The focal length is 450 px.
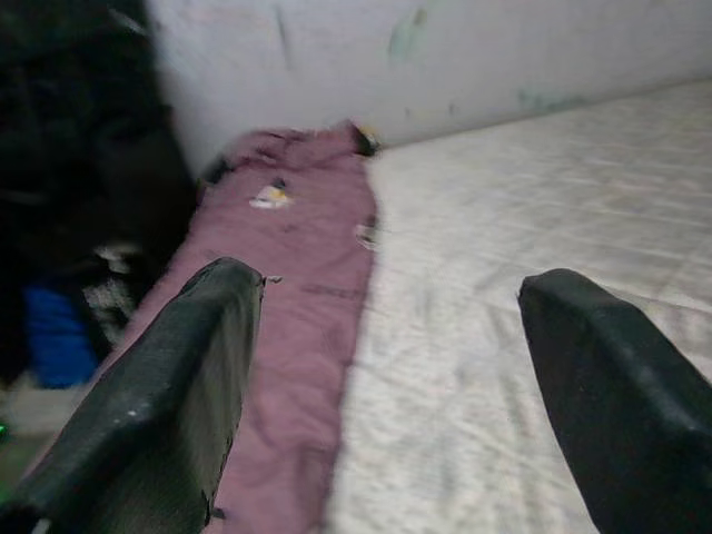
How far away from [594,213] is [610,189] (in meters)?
0.091

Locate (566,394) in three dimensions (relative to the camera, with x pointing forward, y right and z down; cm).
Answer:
(8.4, 3.9, 2.5)

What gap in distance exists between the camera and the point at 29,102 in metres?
0.866

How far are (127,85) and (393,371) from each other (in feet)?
2.775

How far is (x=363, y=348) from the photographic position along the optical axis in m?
0.597

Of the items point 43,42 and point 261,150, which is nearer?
point 43,42

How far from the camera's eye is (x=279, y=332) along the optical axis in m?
0.635

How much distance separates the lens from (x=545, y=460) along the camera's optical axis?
409mm

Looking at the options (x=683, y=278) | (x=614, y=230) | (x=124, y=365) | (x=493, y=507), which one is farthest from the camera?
(x=614, y=230)

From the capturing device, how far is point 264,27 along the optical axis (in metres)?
1.139

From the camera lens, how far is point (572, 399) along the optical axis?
0.081m

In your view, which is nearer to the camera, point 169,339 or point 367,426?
point 169,339

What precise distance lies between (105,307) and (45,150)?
415mm

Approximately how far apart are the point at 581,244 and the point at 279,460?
1.704 feet

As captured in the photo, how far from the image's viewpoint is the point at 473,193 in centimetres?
90.2

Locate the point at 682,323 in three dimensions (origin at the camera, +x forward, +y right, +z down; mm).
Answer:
(501, 362, 69)

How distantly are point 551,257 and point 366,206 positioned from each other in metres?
0.381

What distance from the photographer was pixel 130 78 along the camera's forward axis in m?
0.976

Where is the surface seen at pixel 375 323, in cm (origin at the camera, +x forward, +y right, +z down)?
(63.6, 2.6, 8.7)

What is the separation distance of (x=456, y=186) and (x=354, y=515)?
0.693 meters

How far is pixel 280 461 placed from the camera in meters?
0.437

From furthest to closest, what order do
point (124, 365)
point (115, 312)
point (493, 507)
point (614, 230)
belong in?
1. point (115, 312)
2. point (614, 230)
3. point (493, 507)
4. point (124, 365)

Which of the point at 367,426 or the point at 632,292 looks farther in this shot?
the point at 632,292
